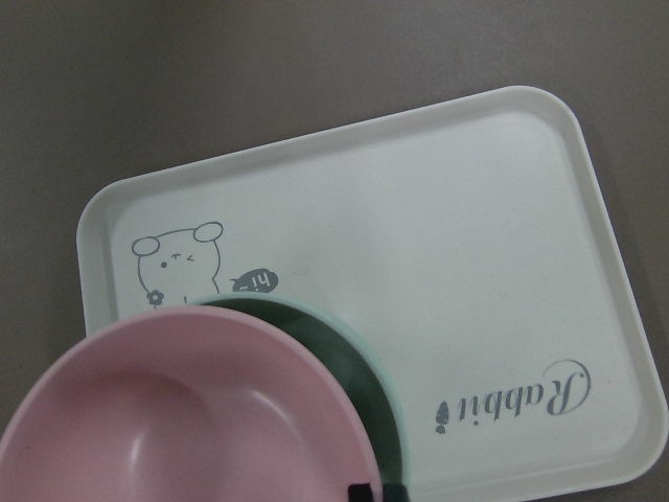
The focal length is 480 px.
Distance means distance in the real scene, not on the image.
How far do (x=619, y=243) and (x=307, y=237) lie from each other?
178 mm

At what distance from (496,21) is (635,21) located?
8.2 centimetres

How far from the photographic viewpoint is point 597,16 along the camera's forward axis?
29.5 centimetres

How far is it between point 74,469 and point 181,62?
0.251 meters

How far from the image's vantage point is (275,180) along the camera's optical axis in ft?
0.991

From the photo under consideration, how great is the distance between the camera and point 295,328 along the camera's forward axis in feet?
0.930

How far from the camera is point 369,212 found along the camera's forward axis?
0.291 meters

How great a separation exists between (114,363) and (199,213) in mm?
127

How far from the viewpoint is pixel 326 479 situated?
0.656ft

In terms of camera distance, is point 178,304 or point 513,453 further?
point 178,304

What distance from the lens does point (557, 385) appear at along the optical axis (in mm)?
263

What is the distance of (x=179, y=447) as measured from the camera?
21.3 cm

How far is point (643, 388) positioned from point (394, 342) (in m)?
0.133

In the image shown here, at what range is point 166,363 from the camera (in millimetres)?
205

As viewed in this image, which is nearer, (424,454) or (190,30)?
(424,454)

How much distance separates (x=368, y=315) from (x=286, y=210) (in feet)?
0.266

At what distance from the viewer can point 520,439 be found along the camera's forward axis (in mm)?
261

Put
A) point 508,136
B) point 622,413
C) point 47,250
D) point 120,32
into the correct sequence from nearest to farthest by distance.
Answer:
point 622,413
point 508,136
point 47,250
point 120,32

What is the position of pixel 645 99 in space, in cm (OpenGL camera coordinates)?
(18.2, 8.8, -28.3)

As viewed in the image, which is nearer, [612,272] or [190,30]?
[612,272]

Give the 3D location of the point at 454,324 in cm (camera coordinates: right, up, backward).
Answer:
(6.7, -4.3, -27.5)

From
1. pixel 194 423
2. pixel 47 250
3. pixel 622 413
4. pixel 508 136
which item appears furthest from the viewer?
pixel 47 250

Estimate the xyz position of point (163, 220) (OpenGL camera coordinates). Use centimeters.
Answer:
(-10.9, 1.9, -30.7)
